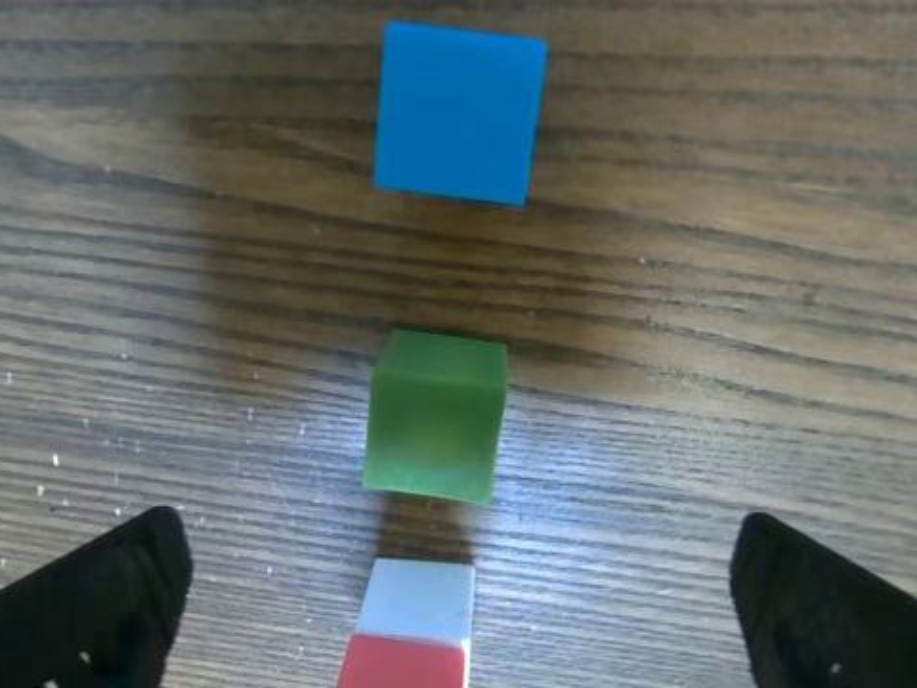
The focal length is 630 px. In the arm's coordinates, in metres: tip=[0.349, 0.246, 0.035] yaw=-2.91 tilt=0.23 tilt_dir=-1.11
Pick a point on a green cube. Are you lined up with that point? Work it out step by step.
Green cube: pixel (436, 415)
Going straight down, the gripper lands at: (467, 472)
Gap right in the image ≈ -0.006 m
Gap up in the image ≈ 0.012 m
Image right, in the arm's axes = (cos(yaw), sin(yaw)) = (cos(-2.91), sin(-2.91)) = (-0.973, -0.230)
Image up, in the arm's axes = (-sin(yaw), cos(yaw)) = (0.230, -0.973)
Move = gap right × image right + gap up × image up = -0.006 × (-0.973, -0.230) + 0.012 × (0.230, -0.973) = (0.009, -0.010) m
New position = tip + move = (0.349, 0.246) + (0.009, -0.010) = (0.358, 0.236) m
Length of the move = √(0.009² + (-0.010)²) = 0.013 m
Lined up (within 0.02 m)? 0.013 < 0.02, so yes
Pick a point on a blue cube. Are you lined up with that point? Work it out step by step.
Blue cube: pixel (461, 111)
Going straight down, the gripper lands at: (467, 472)
Gap right in the image ≈ -0.003 m
Gap up in the image ≈ 0.066 m
Image right, in the arm's axes = (cos(yaw), sin(yaw)) = (cos(-2.91), sin(-2.91)) = (-0.973, -0.230)
Image up, in the arm's axes = (-sin(yaw), cos(yaw)) = (0.230, -0.973)
Move = gap right × image right + gap up × image up = -0.003 × (-0.973, -0.230) + 0.066 × (0.230, -0.973) = (0.018, -0.064) m
New position = tip + move = (0.349, 0.246) + (0.018, -0.064) = (0.367, 0.182) m
Length of the move = √(0.018² + (-0.064)²) = 0.066 m
Lined up (within 0.02 m)? 0.066 ≥ 0.02, so no
